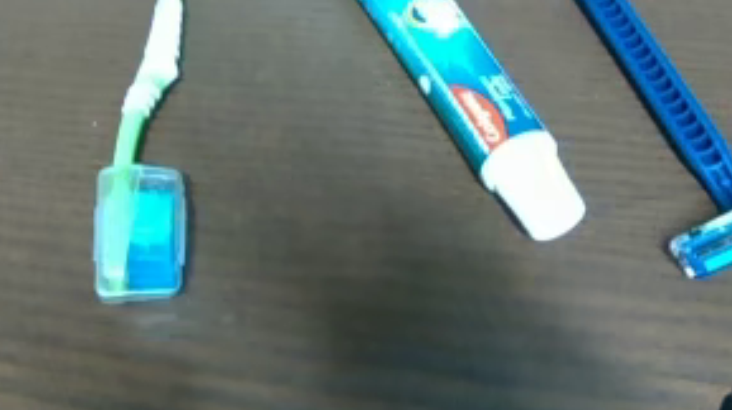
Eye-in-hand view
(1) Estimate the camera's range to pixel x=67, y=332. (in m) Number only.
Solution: 0.210
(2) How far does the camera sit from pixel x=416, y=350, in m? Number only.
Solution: 0.213
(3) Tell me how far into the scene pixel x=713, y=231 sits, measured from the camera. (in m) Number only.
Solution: 0.224
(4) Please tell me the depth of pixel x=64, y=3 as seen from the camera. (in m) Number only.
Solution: 0.269
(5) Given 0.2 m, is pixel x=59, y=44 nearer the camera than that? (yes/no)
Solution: No
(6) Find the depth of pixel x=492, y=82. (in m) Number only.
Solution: 0.233
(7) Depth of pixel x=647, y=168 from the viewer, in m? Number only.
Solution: 0.245
